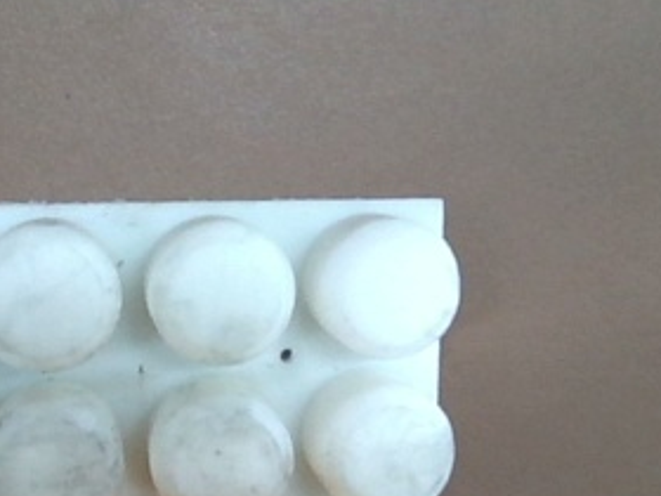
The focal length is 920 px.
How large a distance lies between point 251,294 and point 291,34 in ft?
0.18

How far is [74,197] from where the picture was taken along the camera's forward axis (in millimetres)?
175

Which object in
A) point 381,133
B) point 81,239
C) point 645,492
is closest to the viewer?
point 81,239

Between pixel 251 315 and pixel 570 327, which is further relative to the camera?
pixel 570 327

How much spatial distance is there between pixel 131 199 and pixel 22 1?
43mm

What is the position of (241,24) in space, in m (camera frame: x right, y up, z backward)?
(-0.018, 0.044, -0.180)

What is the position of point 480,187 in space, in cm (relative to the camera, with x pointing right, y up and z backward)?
(3.0, 1.2, -19.6)

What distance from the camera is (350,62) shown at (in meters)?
0.19

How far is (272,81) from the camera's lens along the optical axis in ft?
0.60

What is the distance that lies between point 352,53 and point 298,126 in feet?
0.06

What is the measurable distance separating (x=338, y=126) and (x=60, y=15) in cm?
5.9

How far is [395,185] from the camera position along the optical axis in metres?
0.19

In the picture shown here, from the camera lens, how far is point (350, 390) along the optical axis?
175 millimetres

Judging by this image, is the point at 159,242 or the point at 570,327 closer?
the point at 159,242

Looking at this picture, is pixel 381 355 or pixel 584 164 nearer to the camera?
pixel 381 355

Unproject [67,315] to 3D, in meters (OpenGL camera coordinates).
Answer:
(-0.047, -0.012, -0.157)

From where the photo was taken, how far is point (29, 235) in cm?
15.9

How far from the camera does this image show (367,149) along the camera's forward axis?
0.621 feet

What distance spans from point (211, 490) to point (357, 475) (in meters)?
0.03

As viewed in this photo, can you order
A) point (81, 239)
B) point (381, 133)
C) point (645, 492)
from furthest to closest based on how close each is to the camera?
1. point (645, 492)
2. point (381, 133)
3. point (81, 239)

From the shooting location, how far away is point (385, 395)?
0.17 m

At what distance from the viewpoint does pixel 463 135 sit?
7.65 inches

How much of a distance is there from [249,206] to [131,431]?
4.9 centimetres
